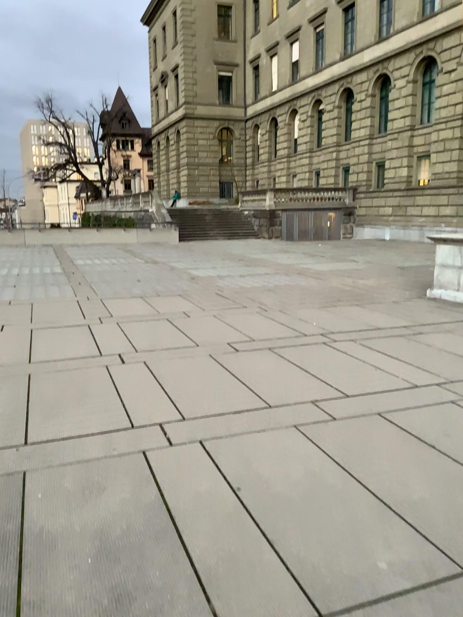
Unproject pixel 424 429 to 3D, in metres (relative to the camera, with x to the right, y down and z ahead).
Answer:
(1.44, 0.95, 3.81)

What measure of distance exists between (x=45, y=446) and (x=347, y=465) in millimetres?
2027

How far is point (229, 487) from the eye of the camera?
9.81 ft

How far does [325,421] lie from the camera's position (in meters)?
3.95

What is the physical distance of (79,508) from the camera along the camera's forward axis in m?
2.76

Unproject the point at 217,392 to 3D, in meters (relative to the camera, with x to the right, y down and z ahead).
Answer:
(-0.12, 0.82, 4.59)

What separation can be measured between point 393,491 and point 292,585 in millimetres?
1011

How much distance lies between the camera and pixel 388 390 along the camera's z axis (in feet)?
15.3

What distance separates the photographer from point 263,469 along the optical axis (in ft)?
10.5

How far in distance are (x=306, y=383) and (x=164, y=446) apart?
1.83 metres

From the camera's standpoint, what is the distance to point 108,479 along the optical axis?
10.1 feet

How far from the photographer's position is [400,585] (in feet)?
7.20

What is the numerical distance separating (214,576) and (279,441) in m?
1.43

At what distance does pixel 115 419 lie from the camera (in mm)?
3938

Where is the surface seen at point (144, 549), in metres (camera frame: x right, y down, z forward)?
(-0.40, 1.17, 2.41)

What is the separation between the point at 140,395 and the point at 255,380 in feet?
3.73

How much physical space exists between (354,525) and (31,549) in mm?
1596

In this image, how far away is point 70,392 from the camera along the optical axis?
178 inches
